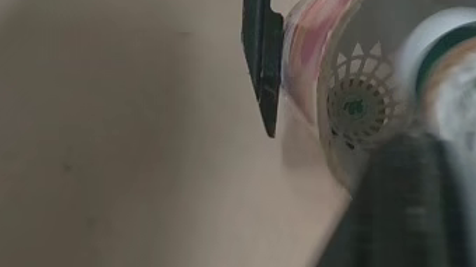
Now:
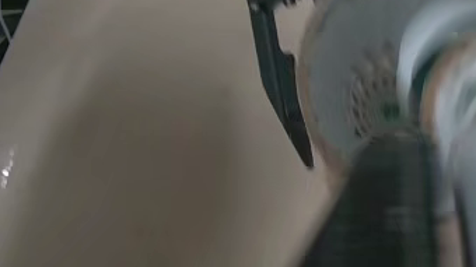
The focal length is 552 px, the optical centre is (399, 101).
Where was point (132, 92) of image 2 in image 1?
[79, 11]
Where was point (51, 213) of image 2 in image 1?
out of view
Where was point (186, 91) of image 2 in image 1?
[142, 24]
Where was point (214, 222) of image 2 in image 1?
[155, 179]
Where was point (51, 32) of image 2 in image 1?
out of view
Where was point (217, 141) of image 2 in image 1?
[170, 89]
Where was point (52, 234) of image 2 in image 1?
out of view
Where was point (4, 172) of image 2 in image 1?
out of view
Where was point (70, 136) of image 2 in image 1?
out of view
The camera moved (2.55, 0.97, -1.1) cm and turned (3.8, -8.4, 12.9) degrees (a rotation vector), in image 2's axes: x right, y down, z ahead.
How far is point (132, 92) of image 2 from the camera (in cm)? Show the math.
Match in image 1: (79, 11)
Lens distortion: small
With the camera's turn undone = (79, 11) rotated by (-3.8, 8.4, -12.9) degrees = (173, 112)
Shift in x = 173 - 132 = 41 px
Pixels from centre = 173 - 399 = -226 px
Depth = (focal length * move right - pixels from centre * move ahead) / shift = (552 * 2.55 - (-226) * (-1.1)) / 41 = (1407.6 - 248.6) / 41 = 1159 / 41 = 28.3 cm
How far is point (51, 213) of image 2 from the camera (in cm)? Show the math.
Match in image 1: out of view, so can't triangulate
Depth ~ 23.1 cm
